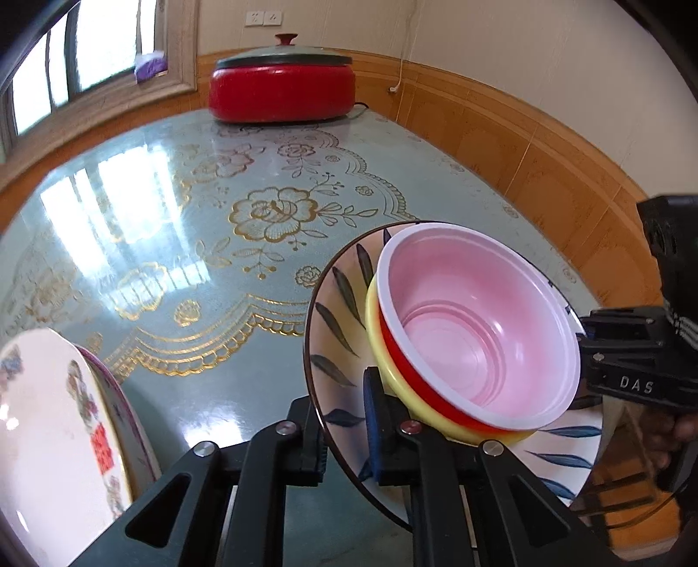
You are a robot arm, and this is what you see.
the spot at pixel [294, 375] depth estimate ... 15.1 centimetres
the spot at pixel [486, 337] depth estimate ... 14.9 centimetres
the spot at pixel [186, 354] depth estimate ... 14.6 centimetres
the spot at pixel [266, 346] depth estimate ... 15.9 centimetres
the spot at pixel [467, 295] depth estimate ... 15.5 centimetres
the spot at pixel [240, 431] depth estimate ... 12.6 centimetres
